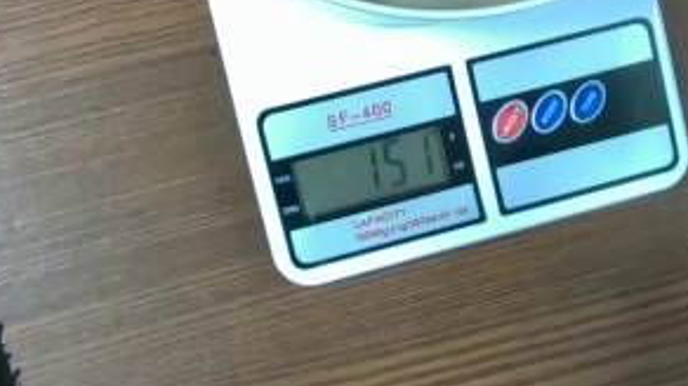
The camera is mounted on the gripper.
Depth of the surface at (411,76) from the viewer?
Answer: Approximately 25.7 centimetres.
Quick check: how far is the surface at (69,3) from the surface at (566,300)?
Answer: Approximately 21.0 centimetres.
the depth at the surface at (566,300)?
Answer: Approximately 28.4 centimetres.
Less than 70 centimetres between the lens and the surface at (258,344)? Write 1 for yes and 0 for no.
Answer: 1
